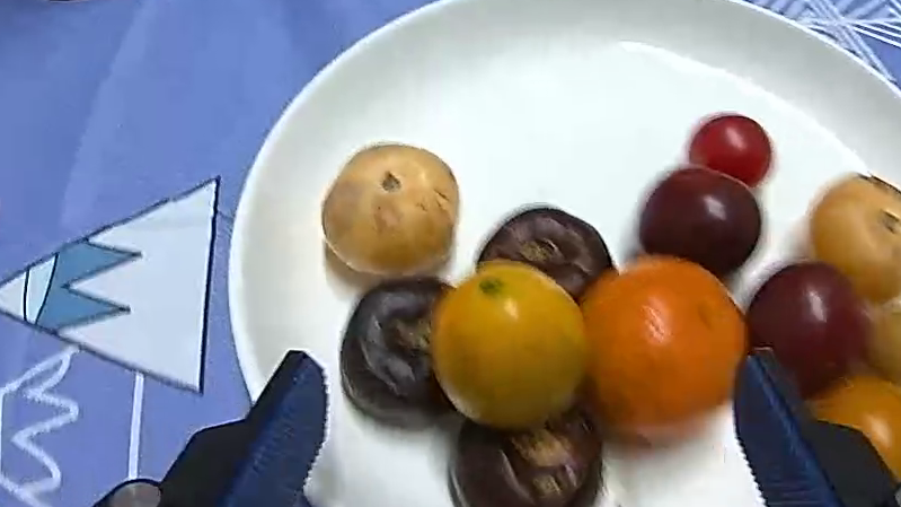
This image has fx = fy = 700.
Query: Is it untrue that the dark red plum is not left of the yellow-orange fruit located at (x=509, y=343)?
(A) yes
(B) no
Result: B
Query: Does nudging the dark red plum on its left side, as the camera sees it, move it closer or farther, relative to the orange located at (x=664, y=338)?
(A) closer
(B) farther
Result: B
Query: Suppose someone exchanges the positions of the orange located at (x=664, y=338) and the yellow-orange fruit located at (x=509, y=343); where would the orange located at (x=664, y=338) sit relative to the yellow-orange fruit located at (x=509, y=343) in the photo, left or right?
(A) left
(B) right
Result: A
